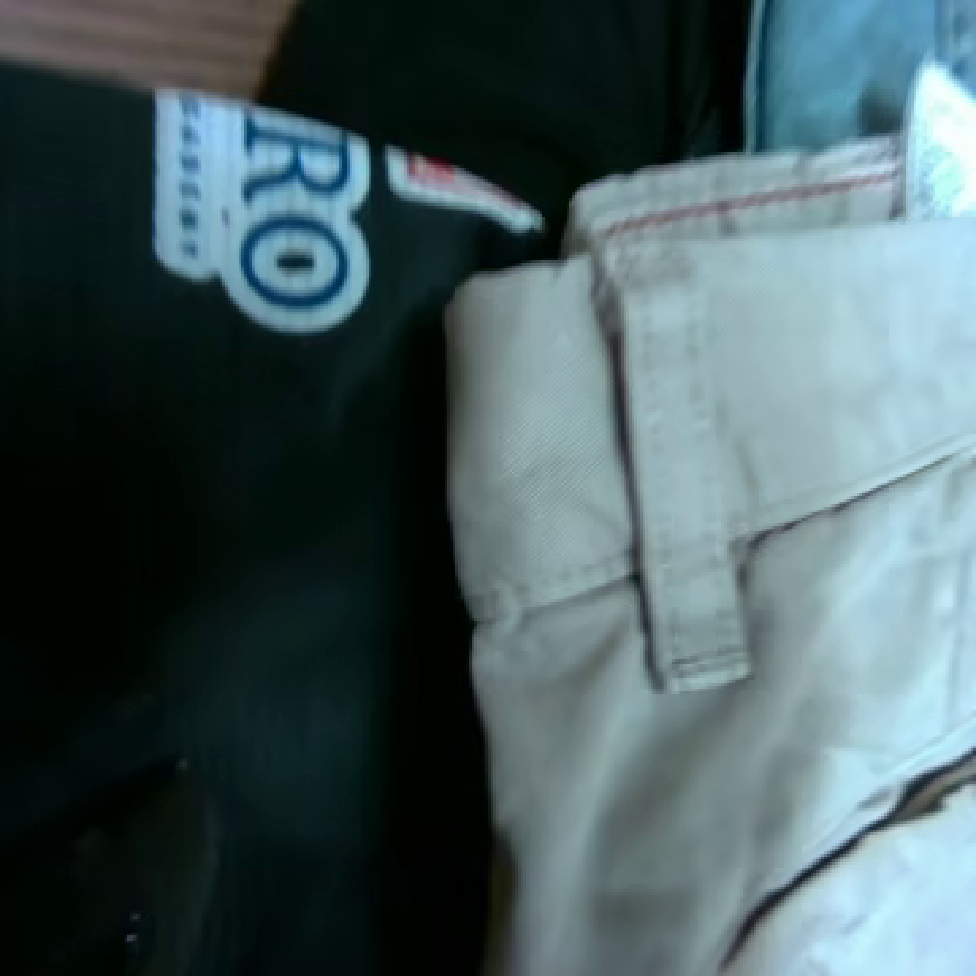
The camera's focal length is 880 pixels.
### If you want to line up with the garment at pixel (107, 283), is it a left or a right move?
Left.

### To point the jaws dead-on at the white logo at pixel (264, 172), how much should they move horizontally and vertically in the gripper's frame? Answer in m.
Left: 0.045 m, then up: 0.061 m.

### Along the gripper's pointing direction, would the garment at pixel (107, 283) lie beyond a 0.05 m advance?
No.

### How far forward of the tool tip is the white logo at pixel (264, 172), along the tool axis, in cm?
Roughly 4.4 cm.

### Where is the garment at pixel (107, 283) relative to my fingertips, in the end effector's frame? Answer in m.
Left: 0.062 m, then up: 0.050 m, then forward: 0.033 m.

